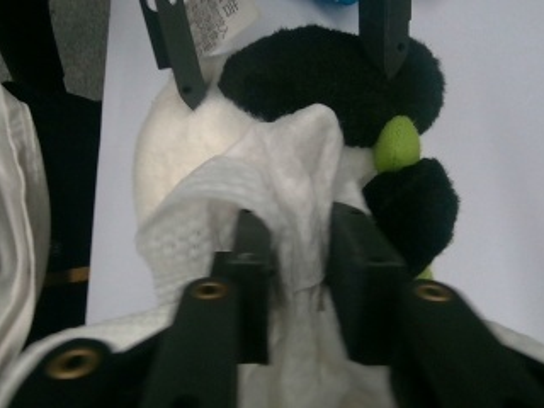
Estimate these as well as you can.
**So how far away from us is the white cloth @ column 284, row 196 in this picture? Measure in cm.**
9.3 cm

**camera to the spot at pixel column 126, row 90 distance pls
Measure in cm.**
27.9 cm

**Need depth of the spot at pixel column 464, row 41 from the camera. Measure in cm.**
33.0 cm

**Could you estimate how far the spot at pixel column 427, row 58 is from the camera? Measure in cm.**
14.5 cm

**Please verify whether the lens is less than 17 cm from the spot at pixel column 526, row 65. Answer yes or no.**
No

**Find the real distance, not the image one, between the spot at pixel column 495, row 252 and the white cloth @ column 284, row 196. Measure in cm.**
22.2 cm

